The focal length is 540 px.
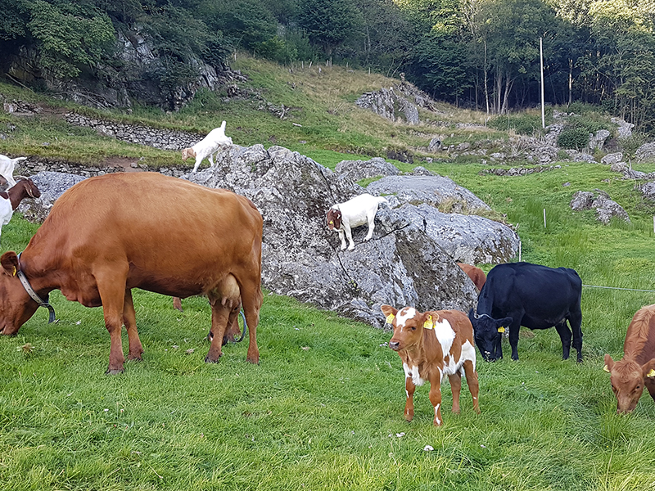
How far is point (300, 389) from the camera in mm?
6366

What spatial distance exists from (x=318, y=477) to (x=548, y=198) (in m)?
25.2

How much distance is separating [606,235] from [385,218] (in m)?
13.8

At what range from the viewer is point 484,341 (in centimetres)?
921

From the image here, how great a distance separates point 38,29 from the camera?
1208 inches

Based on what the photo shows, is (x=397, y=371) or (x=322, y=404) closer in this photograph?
(x=322, y=404)

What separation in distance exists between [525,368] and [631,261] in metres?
11.4

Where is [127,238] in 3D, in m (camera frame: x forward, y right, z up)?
(6.05, -2.30, 0.08)

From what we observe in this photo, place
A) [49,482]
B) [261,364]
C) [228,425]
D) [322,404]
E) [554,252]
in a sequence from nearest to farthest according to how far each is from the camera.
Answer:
[49,482] < [228,425] < [322,404] < [261,364] < [554,252]

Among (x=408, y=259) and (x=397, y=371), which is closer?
(x=397, y=371)

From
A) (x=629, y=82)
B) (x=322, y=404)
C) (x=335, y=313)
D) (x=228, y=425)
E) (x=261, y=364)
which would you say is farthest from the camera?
(x=629, y=82)

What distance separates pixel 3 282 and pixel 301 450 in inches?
170

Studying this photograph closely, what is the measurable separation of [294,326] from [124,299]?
3654 mm

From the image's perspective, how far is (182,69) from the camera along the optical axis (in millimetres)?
40667

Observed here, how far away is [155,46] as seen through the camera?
133 feet

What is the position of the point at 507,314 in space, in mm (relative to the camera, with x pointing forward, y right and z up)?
(10374, 3316, -1288)

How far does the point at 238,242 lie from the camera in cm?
704

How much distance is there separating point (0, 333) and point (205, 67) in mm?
44242

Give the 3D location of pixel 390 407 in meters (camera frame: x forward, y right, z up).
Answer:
(6.24, 0.70, -1.84)

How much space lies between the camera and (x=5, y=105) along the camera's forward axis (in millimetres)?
28614

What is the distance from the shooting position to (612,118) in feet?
220

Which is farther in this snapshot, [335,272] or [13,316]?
[335,272]

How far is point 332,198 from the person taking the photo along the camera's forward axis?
13.4m
